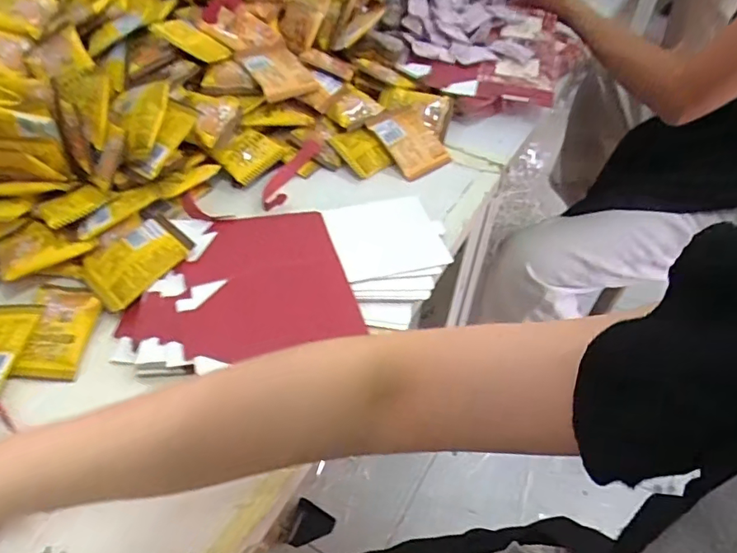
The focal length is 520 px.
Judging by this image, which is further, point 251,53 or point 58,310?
point 251,53

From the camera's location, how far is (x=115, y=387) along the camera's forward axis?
1.412 ft

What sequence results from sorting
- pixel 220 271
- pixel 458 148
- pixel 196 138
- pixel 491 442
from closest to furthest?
pixel 491 442, pixel 220 271, pixel 196 138, pixel 458 148

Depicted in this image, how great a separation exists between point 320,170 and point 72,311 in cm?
29.7

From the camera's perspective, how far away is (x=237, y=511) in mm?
365

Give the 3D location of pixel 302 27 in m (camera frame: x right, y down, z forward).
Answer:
(-0.086, -0.325, 0.687)

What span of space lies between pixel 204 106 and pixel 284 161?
0.104 m

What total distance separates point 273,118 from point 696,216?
67.4 centimetres

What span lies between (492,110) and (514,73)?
0.279 ft

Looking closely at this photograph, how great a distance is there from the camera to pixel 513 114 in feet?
2.257

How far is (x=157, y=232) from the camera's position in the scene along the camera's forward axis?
0.503 m

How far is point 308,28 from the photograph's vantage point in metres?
0.689

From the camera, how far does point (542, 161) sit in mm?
1899

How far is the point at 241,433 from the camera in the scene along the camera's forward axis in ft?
0.942

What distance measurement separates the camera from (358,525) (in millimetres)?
780

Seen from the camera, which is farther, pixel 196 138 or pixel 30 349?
pixel 196 138

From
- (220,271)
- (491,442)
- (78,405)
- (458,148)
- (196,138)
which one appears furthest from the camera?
(458,148)

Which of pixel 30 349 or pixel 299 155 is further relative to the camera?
pixel 299 155

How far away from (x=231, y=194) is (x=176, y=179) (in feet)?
0.187

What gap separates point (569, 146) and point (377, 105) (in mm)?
822

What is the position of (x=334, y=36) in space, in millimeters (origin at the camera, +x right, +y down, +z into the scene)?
(-47, -333, 729)

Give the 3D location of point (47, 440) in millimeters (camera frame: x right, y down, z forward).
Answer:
(-160, 82, 258)

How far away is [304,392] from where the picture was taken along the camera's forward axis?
0.947 ft
